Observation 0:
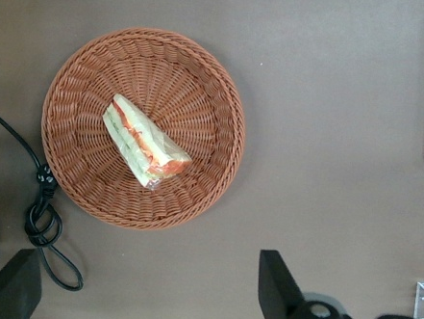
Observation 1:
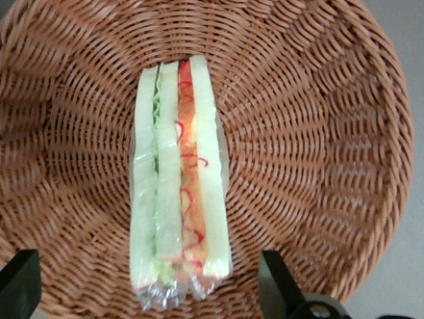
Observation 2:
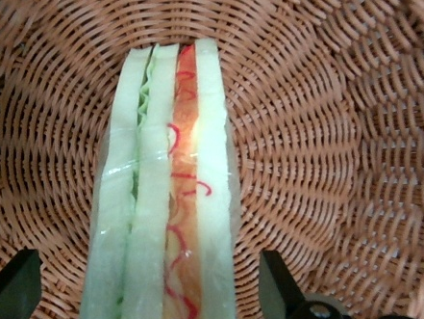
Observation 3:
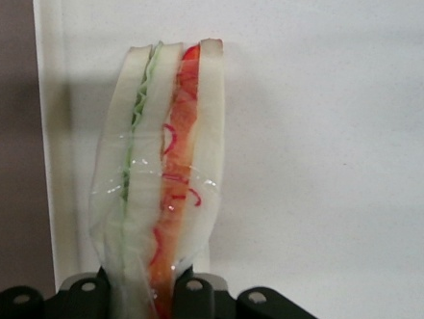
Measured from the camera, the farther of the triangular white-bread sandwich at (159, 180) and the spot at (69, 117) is the spot at (69, 117).
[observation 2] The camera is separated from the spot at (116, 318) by 114 millimetres.
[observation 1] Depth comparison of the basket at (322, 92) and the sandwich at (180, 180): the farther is the basket.
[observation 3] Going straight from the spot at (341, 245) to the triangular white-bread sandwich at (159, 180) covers 137 millimetres.
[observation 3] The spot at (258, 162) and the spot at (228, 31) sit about 73 millimetres from each other.
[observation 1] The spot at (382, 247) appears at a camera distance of 261 millimetres.
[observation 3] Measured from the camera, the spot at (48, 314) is 110 millimetres away.
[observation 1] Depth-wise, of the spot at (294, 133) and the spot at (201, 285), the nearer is the spot at (201, 285).
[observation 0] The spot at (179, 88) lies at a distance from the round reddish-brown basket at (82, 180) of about 202 millimetres.
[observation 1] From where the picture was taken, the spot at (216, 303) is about 290 millimetres away.
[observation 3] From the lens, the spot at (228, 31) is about 191 millimetres away.
